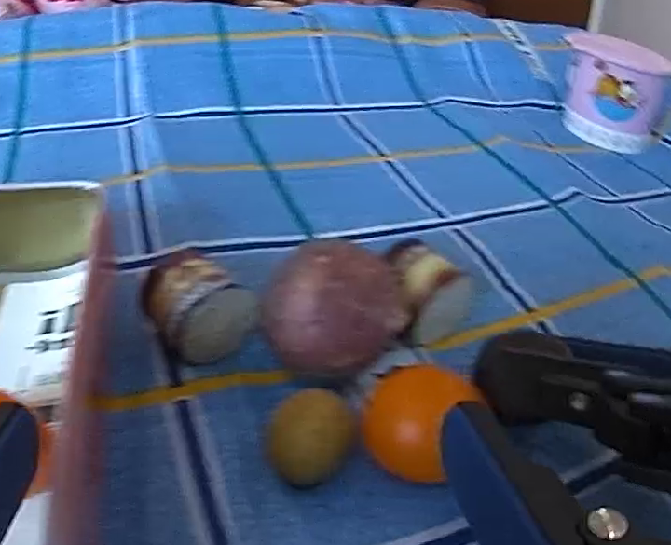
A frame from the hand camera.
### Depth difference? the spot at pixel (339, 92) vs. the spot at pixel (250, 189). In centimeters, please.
12.5

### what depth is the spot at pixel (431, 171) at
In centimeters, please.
34.9

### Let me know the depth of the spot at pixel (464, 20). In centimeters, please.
51.0

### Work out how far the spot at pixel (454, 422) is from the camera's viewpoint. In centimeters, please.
11.2

